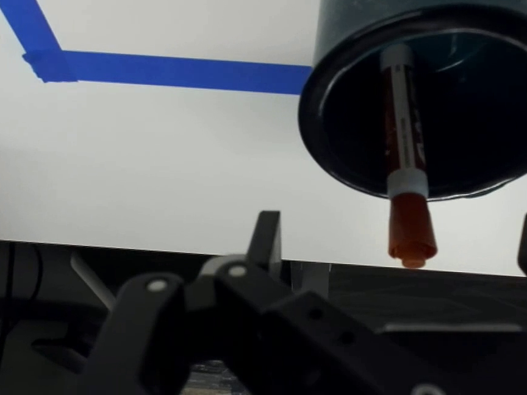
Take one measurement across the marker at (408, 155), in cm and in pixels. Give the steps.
Actual size ≈ 1.5 cm
Endpoints: (387, 157), (425, 155)
Size in pixels = √((425 - 387)² + (157 - 155)²) = 38 px
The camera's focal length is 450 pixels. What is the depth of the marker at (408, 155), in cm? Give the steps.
Depth = focal length × actual size / size in pixels = 450 × 1.5 / 38 = 17.8 cm
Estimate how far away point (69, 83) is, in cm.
29.1
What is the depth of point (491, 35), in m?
0.139
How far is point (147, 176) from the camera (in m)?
0.365
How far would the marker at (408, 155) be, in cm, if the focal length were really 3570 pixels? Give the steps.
Depth = focal length × actual size / size in pixels = 3570 × 1.5 / 38 = 140.9 cm
